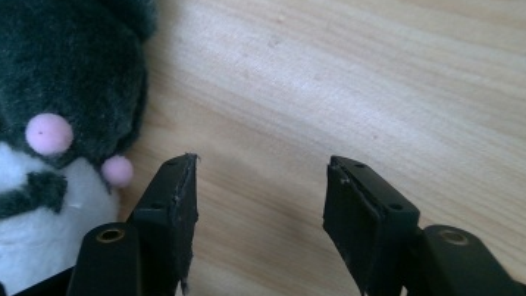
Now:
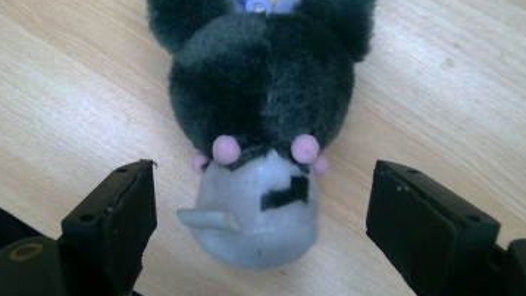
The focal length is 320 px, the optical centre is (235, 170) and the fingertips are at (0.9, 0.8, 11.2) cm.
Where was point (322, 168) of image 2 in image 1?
[119, 171]
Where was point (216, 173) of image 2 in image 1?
out of view
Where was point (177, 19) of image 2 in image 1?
out of view
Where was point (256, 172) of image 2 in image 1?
out of view
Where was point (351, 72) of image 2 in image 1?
[136, 47]
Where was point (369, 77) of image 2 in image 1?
[188, 66]
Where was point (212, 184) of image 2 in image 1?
out of view
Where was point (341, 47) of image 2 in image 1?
[102, 11]
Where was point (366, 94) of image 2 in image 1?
[189, 87]
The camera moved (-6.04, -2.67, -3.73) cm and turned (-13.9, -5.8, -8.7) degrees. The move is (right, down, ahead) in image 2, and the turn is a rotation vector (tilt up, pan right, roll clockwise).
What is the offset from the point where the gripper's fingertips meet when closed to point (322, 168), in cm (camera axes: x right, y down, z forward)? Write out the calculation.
Match in image 1: (119, 171)
Lens distortion: small
Corrected for the turn = (119, 171) rotated by (13.9, 5.8, 8.7) degrees = (158, 78)
Disparity in x = 158 − 322 = -164 px
Pixels from centre = 158 − 235 = -77 px
Depth = (focal length × move right − pixels from centre × move ahead) / disparity = (320 × (-6.04) − (-77) × (-3.73)) / (-164) = (-1932.8 − 287.21) / (-164) = -2220.01 / (-164) = 13.5 cm
Right of the camera = (x − centre x) × depth / focal length = (322 − 235) × 13.5 / 320 = 3.7 cm
Down from the camera = (y − centre y) × depth / focal length = (168 − 170) × 13.5 / 320 = -0.1 cm
From the fingertips = (right, down, depth) − fingertips = (3.7, -0.1, 13.5) − (0.9, 0.8, 11.2) = (2.8, -0.9, 2.3) cm
If I closed now, would that point be between the fingertips? no
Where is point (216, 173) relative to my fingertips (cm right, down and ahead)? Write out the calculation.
Match in image 1: out of view, so can't triangulate
Depth ≈ 11.8 cm
Right of the camera = (x − centre x) × depth / focal length = (216 − 235) × 11.8 / 320 = -0.7 cm
Down from the camera = (y − centre y) × depth / focal length = (173 − 170) × 11.8 / 320 = 0.1 cm
From the fingertips = (right, down, depth) − fingertips = (-0.7, 0.1, 11.8) − (0.9, 0.8, 11.2) = (-1.6, -0.7, 0.6) cm
If I closed now, would that point be between the fingertips? maybe
